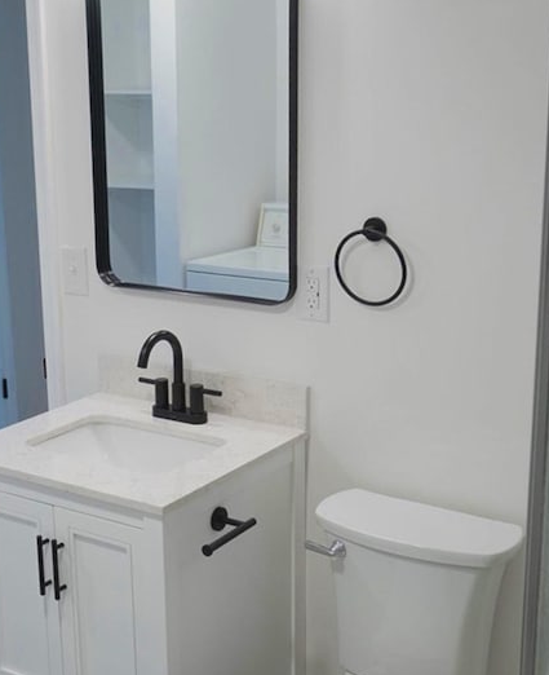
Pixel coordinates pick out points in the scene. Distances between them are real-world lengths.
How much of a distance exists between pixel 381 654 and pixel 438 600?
20 centimetres

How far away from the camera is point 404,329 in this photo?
95.2 inches

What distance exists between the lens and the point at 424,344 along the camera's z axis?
2397 mm

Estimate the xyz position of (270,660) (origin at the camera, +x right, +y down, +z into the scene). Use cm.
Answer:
(-1, 76, 262)

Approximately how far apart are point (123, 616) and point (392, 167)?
109 cm

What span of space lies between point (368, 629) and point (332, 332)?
65 centimetres

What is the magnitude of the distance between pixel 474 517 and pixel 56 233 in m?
1.31

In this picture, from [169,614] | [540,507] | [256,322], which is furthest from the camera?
[256,322]

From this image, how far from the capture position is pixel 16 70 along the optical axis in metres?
4.47

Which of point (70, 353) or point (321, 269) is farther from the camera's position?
point (70, 353)

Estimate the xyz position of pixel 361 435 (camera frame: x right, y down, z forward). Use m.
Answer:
(0.20, 0.22, 2.53)

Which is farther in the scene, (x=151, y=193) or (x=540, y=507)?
(x=151, y=193)

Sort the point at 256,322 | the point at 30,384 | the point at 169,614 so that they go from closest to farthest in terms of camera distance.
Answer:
the point at 169,614 → the point at 256,322 → the point at 30,384

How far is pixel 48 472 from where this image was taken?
2.34m

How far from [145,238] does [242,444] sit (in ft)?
2.03

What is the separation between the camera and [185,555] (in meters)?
2.25

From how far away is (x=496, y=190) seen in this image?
2247 mm

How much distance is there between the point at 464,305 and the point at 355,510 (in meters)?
0.49

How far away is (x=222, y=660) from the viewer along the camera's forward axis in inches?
95.6

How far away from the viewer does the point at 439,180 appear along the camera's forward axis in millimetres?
2312

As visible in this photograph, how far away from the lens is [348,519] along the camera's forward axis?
7.69 feet

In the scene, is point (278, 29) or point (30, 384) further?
point (30, 384)

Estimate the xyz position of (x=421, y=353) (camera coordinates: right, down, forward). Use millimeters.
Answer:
(316, 35, 2405)
